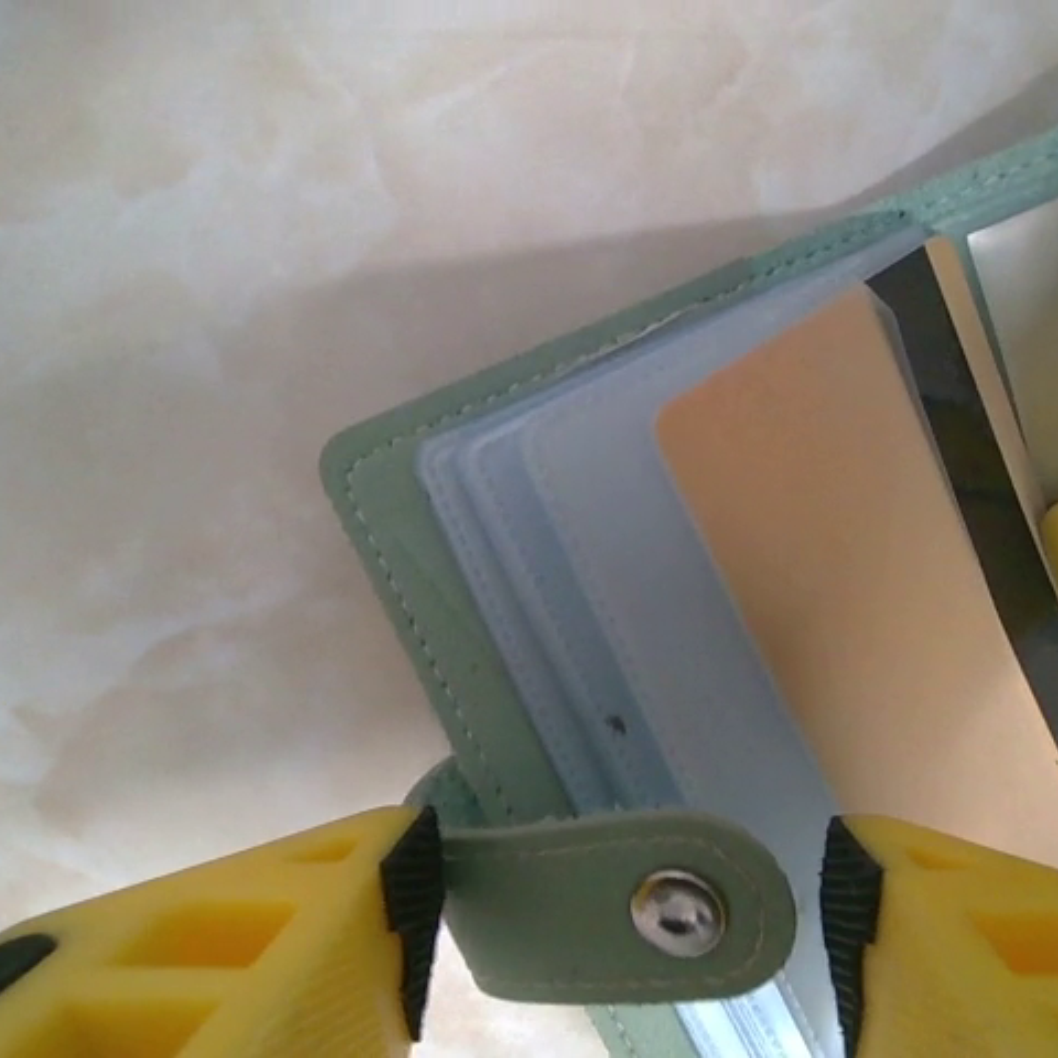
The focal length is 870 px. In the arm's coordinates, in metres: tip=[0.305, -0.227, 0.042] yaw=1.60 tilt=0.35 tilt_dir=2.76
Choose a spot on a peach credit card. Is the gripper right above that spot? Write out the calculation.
Peach credit card: at (862, 552)
Going straight down, the gripper lands at: (634, 852)
Gap right in the picture ≈ 0.029 m
Gap up in the picture ≈ 0.030 m
Picture right, in the arm's axes = (cos(yaw), sin(yaw)) = (cos(1.60), sin(1.60)) = (-0.029, 1.000)
Picture up, in the arm's axes = (-sin(yaw), cos(yaw)) = (-1.000, -0.029)
Move = gap right × picture right + gap up × picture up = 0.029 × (-0.029, 1.000) + 0.030 × (-1.000, -0.029) = (-0.031, 0.028) m
Target = tip + move = (0.305, -0.227) + (-0.031, 0.028) = (0.274, -0.199) m
Distance to move = √((-0.031)² + 0.028²) = 0.042 m
Lined up (within 0.02 m)? 0.042 ≥ 0.02, so no
